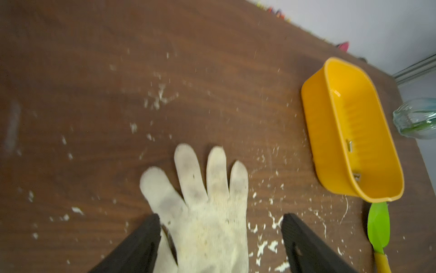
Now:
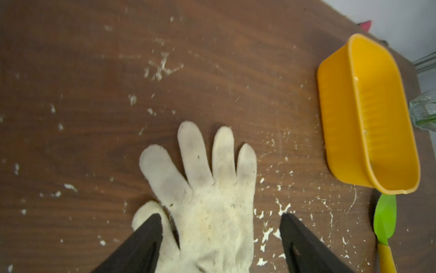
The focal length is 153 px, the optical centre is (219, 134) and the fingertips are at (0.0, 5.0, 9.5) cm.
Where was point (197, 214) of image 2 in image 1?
[193, 231]
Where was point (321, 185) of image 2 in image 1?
[313, 197]
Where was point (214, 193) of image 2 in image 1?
[209, 209]
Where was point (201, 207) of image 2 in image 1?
[197, 224]
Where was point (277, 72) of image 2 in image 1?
[264, 94]
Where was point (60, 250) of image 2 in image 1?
[66, 270]
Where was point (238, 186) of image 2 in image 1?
[231, 202]
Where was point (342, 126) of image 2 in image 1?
[326, 140]
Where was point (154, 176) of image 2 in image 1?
[153, 196]
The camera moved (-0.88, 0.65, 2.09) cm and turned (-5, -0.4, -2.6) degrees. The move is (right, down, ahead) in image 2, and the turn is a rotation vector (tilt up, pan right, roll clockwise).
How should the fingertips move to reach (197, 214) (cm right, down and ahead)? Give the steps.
Same point in image 1: (193, 231)
Lens distortion: small
With the camera's turn undone = (193, 231) rotated by (5, 0.4, 2.6) degrees = (191, 212)
Parallax in x = 191 − 197 = -6 px, too small to triangulate
Depth ≈ 16.8 cm
Right of the camera ≈ -2.5 cm
Down from the camera ≈ 8.2 cm
From the fingertips = (right, down, depth) − fingertips = (-2.5, 8.2, 16.8) − (0.0, 5.0, 9.5) = (-2.5, 3.2, 7.3) cm
Is that point where the fingertips would close? no
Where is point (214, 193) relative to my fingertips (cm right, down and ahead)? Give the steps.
Same point in image 1: (209, 209)
Lens distortion: small
With the camera's turn undone = (209, 209) rotated by (5, 0.4, 2.6) degrees = (207, 193)
Parallax in x = 207 − 214 = -7 px, too small to triangulate
Depth ≈ 17.7 cm
Right of the camera ≈ -0.6 cm
Down from the camera ≈ 6.3 cm
From the fingertips = (right, down, depth) − fingertips = (-0.6, 6.3, 17.7) − (0.0, 5.0, 9.5) = (-0.6, 1.3, 8.2) cm
Is that point where the fingertips would close? no
